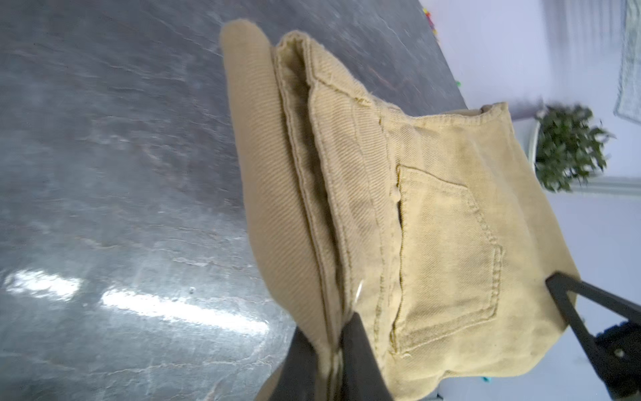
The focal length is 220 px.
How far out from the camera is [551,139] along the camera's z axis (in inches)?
19.99

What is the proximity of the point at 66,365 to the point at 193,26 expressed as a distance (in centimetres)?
31.7

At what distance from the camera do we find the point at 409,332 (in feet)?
0.628

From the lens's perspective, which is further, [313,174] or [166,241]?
[166,241]

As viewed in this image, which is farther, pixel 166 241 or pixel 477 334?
pixel 166 241

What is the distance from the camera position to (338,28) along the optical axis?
337 mm

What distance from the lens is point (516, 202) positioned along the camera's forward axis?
21.8 centimetres

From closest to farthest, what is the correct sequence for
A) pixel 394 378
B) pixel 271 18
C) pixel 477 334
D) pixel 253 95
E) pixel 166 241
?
pixel 253 95, pixel 394 378, pixel 477 334, pixel 166 241, pixel 271 18

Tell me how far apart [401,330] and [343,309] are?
0.469 feet

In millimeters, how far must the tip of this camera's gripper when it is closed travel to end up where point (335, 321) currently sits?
24

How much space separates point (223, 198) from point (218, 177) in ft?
0.078

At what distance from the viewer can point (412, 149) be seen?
192mm

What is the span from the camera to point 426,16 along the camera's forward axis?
470 mm

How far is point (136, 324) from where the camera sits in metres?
0.223

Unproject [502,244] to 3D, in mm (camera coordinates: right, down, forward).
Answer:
(174, 42, 214)

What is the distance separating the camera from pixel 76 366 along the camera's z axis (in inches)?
7.86

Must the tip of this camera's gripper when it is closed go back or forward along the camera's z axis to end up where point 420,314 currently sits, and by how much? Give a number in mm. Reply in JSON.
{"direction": "forward", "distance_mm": 101}

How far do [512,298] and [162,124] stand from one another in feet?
1.220

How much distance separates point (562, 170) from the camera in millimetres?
496

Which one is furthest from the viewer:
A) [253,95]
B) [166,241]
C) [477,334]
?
[166,241]

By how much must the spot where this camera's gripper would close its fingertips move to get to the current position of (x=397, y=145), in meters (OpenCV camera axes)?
(0.062, -0.090, 0.086)

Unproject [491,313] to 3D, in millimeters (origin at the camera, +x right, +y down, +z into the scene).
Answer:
(161, 102, 210)

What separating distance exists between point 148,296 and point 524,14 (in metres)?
0.704

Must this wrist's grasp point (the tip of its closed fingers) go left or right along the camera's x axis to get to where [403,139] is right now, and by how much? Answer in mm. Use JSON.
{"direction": "right", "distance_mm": 69}

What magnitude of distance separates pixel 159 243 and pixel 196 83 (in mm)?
158

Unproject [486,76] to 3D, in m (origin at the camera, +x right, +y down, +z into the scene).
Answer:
(0.390, -0.267, 0.526)

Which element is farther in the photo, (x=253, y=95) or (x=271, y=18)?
(x=271, y=18)
